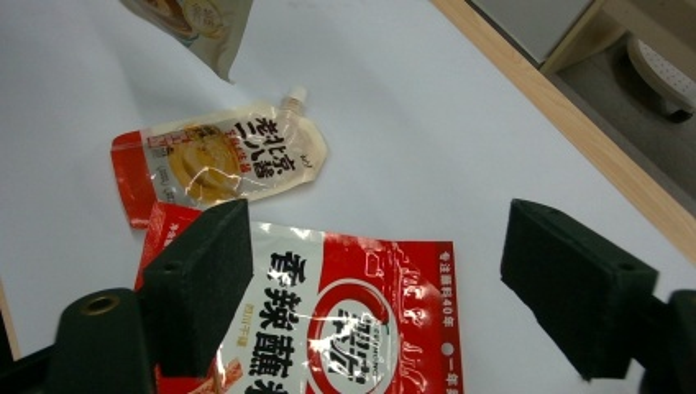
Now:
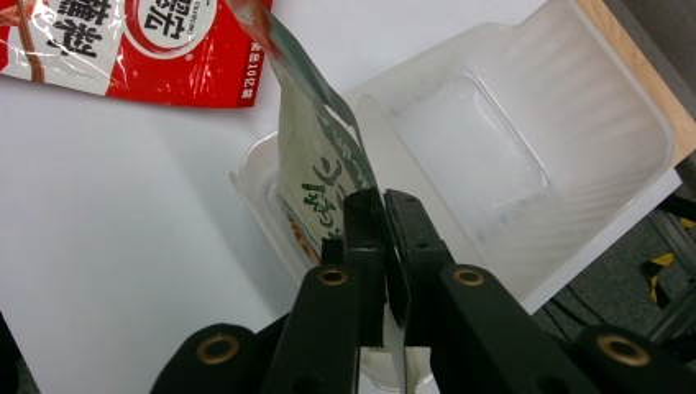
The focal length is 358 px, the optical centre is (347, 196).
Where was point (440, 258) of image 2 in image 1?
on the gripper
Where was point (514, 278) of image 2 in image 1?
out of view
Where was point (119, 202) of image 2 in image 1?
out of view
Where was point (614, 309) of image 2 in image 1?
out of view
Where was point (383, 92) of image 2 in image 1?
out of view
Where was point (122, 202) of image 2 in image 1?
out of view
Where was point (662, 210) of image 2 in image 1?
out of view
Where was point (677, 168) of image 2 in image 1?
out of view
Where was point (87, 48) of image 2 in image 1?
out of view
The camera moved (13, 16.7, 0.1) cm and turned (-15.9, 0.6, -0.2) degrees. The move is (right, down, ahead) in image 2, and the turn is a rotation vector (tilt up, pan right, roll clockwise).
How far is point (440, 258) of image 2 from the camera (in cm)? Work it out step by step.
Same point in image 1: it moves with the camera, so can't triangulate
Depth by eye ≈ 7.5 cm
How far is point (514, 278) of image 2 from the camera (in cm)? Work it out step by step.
Same point in image 1: out of view, so can't triangulate
Depth by eye ≈ 25.4 cm
